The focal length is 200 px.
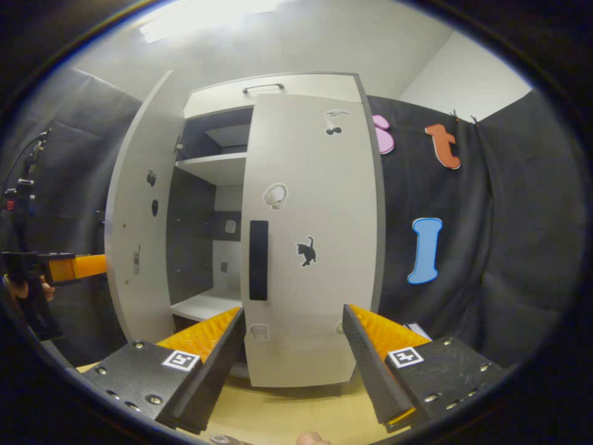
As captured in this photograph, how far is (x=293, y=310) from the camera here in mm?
366

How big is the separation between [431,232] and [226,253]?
2.747 ft

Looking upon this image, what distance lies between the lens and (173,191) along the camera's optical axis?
0.461m

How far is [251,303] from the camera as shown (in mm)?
365

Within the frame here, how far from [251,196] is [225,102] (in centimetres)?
34.3

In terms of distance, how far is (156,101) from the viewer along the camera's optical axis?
29.6 cm

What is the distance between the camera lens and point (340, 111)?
401 mm

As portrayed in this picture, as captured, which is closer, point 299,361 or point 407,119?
point 299,361

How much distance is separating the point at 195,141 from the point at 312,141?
0.384m

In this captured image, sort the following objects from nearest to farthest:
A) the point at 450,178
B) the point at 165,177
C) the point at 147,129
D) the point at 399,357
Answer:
the point at 399,357, the point at 147,129, the point at 165,177, the point at 450,178

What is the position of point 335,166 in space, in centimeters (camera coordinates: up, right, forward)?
(13.2, 8.2, 38.9)

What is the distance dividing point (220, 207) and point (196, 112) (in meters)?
0.409

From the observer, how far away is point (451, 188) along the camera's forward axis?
66.8cm

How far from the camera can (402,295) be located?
71.1 cm

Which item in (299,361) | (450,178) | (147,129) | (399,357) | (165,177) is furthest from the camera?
(450,178)

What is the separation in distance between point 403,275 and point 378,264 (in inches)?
18.39

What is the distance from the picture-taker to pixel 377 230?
0.375 meters

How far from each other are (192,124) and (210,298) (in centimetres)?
64.2

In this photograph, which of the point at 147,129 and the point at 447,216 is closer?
the point at 147,129

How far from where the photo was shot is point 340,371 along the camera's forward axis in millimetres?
358

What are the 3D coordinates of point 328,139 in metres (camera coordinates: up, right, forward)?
(0.205, 0.072, 0.395)

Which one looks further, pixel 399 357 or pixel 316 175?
pixel 316 175

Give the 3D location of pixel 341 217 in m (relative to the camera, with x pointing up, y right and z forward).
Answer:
(0.010, 0.088, 0.379)
